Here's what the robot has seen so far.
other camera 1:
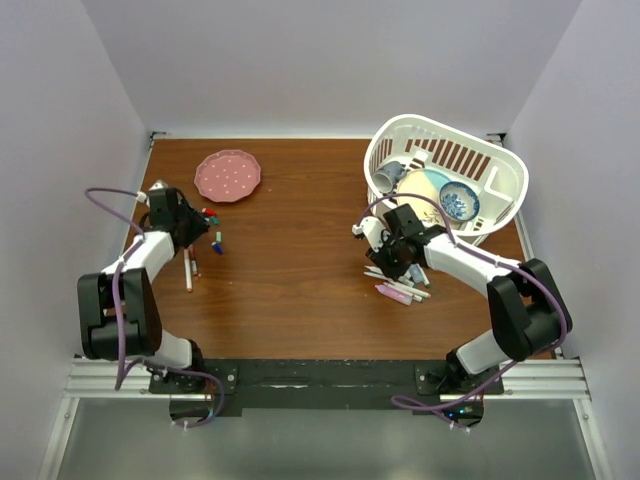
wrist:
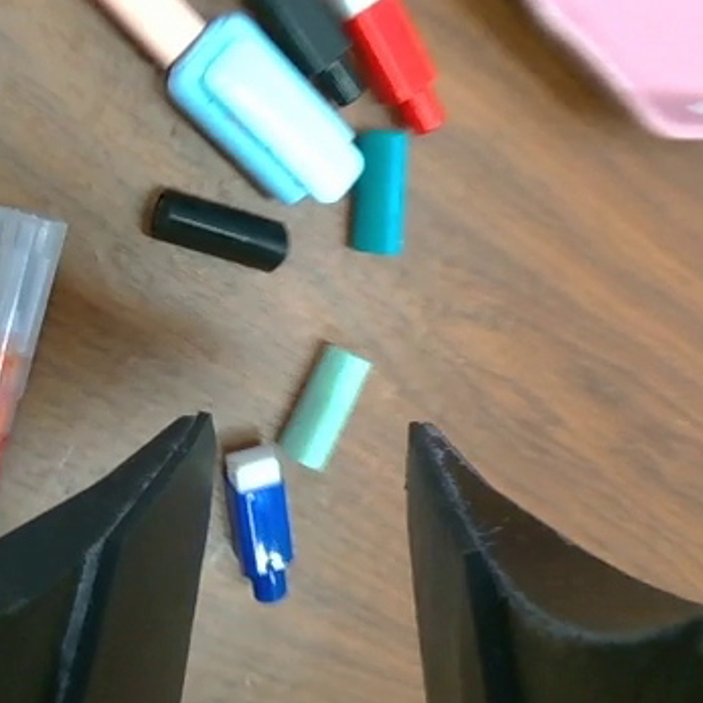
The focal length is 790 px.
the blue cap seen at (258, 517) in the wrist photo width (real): 0.6in
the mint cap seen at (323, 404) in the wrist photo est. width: 0.5in
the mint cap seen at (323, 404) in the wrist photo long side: 1.2in
